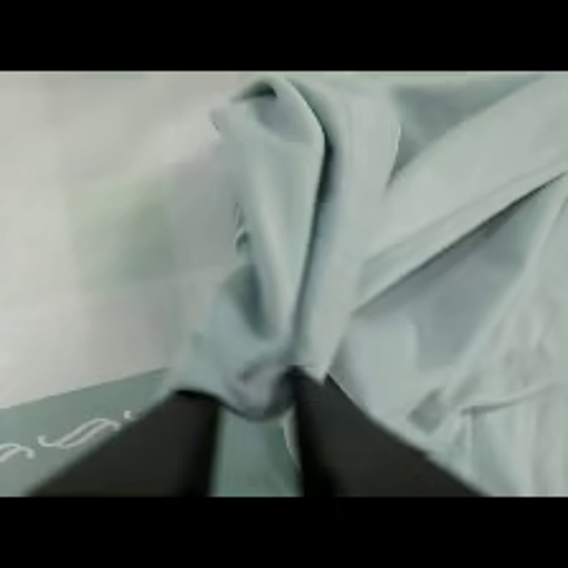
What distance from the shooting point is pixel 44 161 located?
232 millimetres

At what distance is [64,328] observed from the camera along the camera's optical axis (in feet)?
0.796

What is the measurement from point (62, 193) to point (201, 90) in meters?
0.071

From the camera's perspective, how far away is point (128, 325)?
0.829 feet

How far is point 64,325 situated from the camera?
0.243m

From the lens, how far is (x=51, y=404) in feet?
0.802

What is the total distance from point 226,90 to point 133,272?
8.6 centimetres

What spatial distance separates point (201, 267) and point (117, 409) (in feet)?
0.228

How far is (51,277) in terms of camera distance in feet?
0.781

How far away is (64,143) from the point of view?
0.767 ft

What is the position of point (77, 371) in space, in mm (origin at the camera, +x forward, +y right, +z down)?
(247, -76, 31)

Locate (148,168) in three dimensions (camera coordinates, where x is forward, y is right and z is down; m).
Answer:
(0.248, -0.047, -0.051)

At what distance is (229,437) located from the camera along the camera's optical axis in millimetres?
278

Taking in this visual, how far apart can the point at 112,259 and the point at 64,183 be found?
35 millimetres

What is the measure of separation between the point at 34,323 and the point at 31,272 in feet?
0.065

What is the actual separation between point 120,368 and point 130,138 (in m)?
0.094

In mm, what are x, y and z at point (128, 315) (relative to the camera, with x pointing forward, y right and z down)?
(252, -56, 9)

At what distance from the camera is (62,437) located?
0.813 ft
